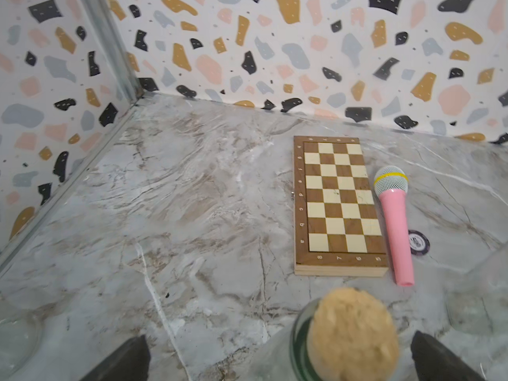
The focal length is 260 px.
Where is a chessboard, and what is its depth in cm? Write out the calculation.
Position in the image: (339, 236)
Edge pixels: (294, 206), (374, 205)
Size in pixels = sqrt((374 - 294)^2 + (206 - 205)^2) = 80 px
Physical size ≈ 11.8 cm
Distance from the camera = focal length * physical size / size in pixels = 260 * 11.8 / 80 = 38.4 cm
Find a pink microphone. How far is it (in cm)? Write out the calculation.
Position in the image: (391, 182)
Edge pixels: (389, 165), (397, 284)
Size in pixels = sqrt((397 - 389)^2 + (284 - 165)^2) = 119 px
Physical size ≈ 16.6 cm
Distance from the camera = focal length * physical size / size in pixels = 260 * 16.6 / 119 = 36.3 cm
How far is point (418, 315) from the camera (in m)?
0.34
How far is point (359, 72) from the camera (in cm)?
51.1
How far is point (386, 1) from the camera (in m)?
0.42
